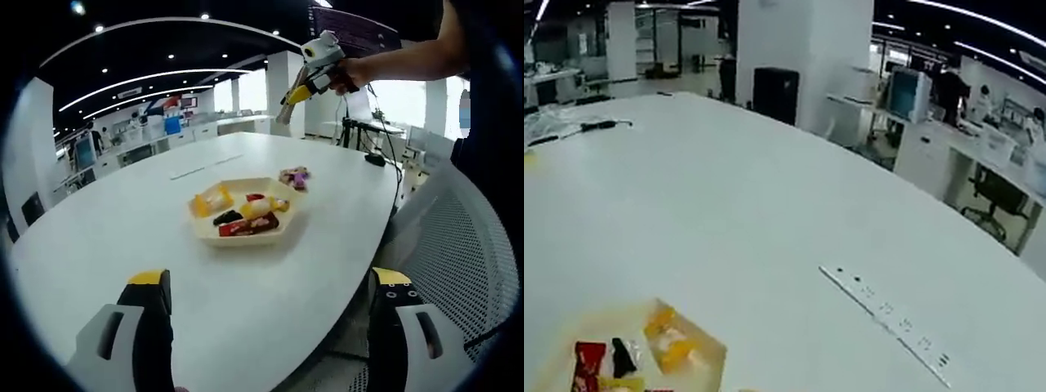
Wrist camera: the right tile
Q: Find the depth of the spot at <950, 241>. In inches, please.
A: around 28 in
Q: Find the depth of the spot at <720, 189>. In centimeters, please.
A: around 71 cm
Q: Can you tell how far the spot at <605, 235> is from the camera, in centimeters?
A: around 49 cm
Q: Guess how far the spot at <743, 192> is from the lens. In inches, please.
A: around 28 in
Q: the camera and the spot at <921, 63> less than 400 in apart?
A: yep
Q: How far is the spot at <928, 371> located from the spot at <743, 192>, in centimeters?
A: around 53 cm
